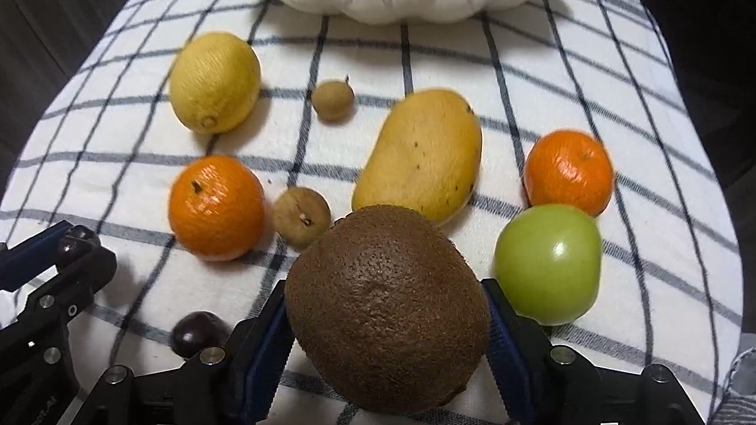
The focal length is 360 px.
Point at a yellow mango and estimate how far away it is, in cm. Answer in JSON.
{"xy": [424, 163], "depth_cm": 14.3}
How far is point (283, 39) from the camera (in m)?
0.24
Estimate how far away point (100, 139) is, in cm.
20.1
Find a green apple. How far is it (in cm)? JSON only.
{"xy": [548, 252], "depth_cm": 11.3}
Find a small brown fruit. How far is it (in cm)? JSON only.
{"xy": [302, 218], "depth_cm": 14.4}
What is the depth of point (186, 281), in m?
0.15
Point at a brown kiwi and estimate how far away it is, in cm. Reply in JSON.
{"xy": [388, 312], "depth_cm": 7.6}
